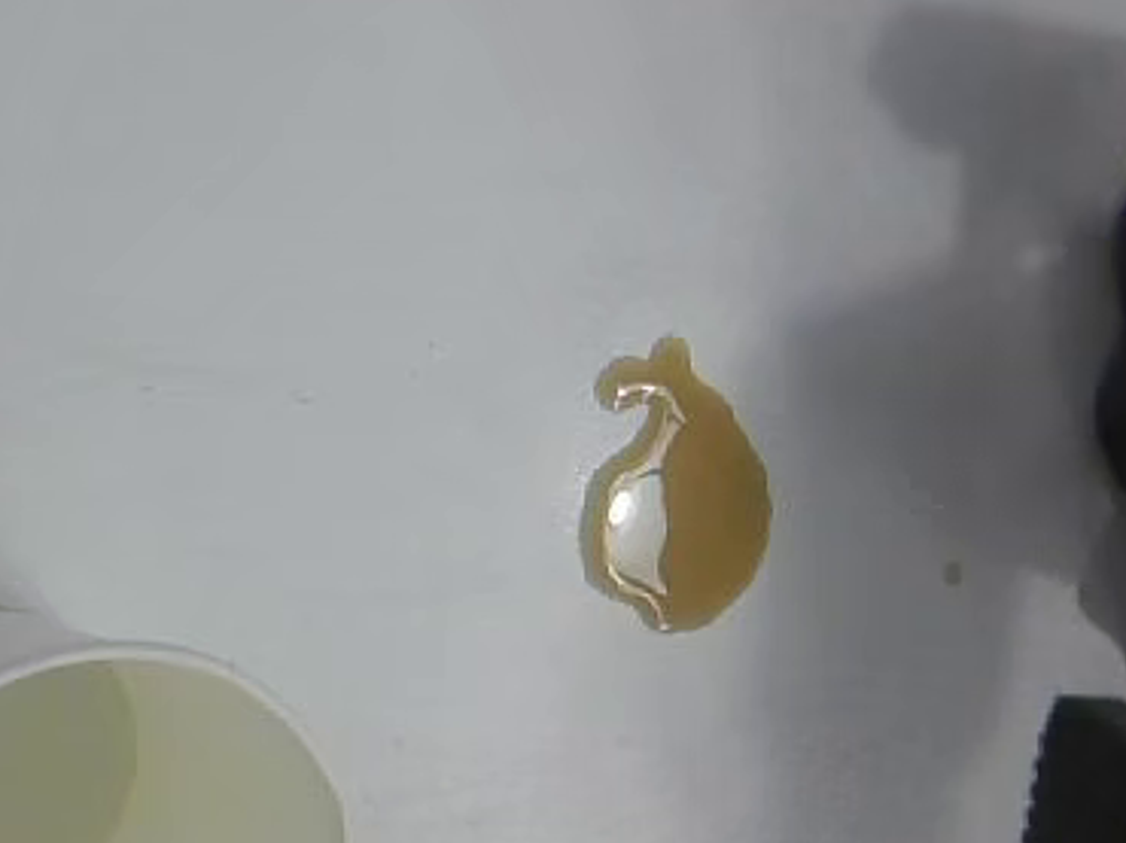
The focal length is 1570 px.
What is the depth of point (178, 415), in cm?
26.9
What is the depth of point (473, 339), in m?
0.29
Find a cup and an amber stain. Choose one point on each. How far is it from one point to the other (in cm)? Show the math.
Cup: pixel (135, 811), depth ≈ 25.9 cm
Amber stain: pixel (692, 461), depth ≈ 31.9 cm
Gap in the image plane ≈ 11.4 cm
Depth gap = 31.9 - 25.9 = 6.0 cm
Straight-line distance = √(gap in the image plane² + depth gap²) = √(11.4² + 6.0²) = 12.9 cm
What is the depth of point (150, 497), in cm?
26.8
